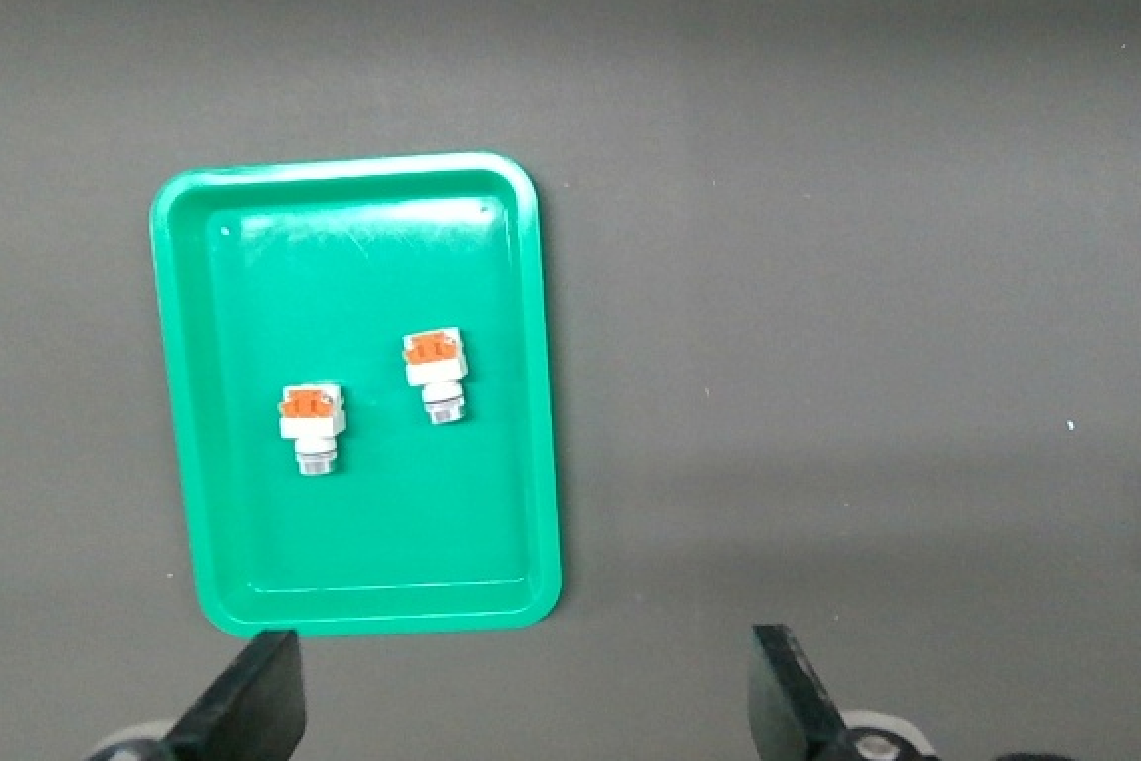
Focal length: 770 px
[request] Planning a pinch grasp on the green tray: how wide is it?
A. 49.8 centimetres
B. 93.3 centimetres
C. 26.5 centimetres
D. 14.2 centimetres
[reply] C. 26.5 centimetres
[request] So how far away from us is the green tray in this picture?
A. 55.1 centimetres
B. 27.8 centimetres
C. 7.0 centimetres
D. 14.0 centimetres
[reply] A. 55.1 centimetres
